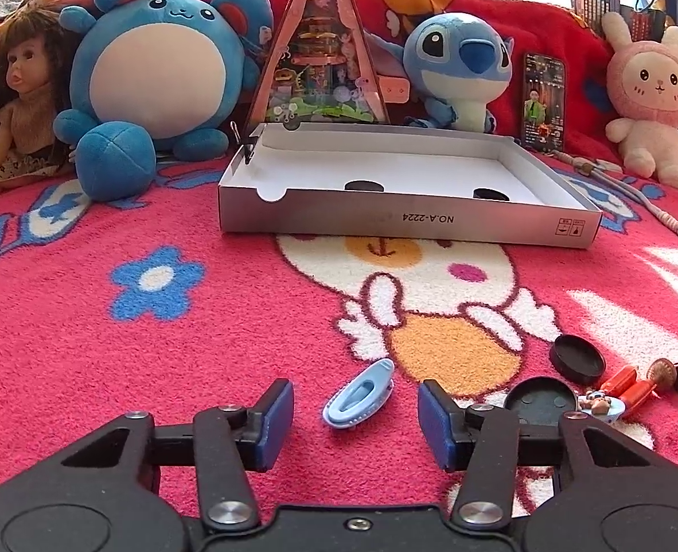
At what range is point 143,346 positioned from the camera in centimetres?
19.9

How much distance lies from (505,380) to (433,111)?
1.315 ft

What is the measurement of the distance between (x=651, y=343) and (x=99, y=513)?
11.47 inches

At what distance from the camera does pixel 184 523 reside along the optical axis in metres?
0.055

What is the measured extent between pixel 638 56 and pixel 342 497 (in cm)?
72.9

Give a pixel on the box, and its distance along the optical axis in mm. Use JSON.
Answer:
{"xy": [406, 218], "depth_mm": 294}

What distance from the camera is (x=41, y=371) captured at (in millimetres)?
174

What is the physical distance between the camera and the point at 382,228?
299 millimetres

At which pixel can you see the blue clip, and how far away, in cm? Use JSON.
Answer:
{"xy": [359, 401], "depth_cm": 17.1}

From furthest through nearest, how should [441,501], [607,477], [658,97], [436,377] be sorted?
[658,97]
[436,377]
[441,501]
[607,477]

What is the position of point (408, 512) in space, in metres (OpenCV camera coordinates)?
(0.011, 0.037, 0.060)

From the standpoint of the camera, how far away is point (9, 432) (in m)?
0.141

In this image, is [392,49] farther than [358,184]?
Yes

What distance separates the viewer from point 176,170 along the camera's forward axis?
0.414 metres

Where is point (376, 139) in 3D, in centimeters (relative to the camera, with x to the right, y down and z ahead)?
(4.3, -15.8, 48.1)

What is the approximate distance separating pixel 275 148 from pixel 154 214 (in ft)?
0.664

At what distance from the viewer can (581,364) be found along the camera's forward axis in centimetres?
19.9

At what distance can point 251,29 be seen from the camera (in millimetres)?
431

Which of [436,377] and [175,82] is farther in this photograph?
[175,82]
